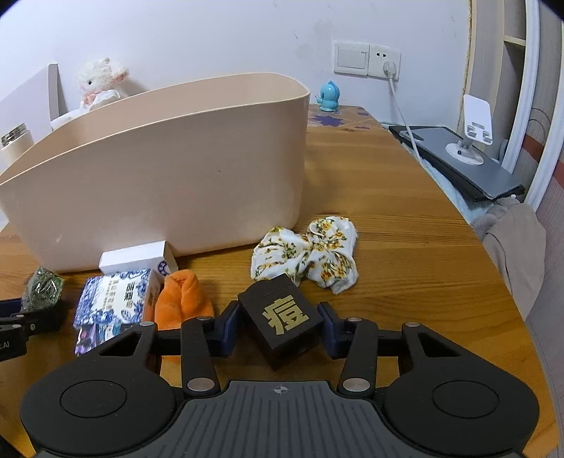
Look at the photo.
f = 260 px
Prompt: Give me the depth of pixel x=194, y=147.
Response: Around 13.7 cm.

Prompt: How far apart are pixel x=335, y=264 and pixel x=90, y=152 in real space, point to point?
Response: Around 17.3 cm.

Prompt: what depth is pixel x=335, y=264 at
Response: Around 17.5 cm.

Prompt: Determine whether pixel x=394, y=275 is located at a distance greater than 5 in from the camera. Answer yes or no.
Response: Yes.

